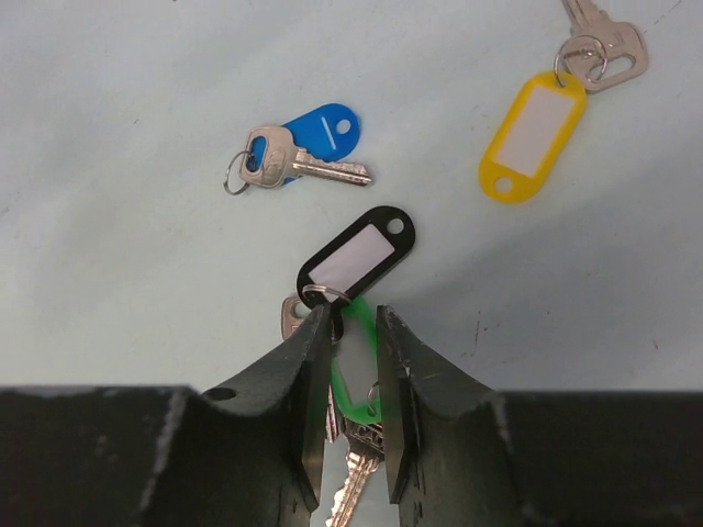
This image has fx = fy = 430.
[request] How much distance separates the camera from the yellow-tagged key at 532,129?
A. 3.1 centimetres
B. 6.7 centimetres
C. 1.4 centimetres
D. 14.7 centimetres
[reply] D
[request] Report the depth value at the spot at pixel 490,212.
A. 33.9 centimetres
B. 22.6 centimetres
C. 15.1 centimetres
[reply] C
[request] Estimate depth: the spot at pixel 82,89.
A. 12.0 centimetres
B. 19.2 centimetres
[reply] B
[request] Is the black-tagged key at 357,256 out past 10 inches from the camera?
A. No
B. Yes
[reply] A
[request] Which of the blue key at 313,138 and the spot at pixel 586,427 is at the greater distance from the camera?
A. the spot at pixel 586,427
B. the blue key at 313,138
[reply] B
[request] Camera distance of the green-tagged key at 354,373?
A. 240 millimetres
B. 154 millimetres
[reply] B
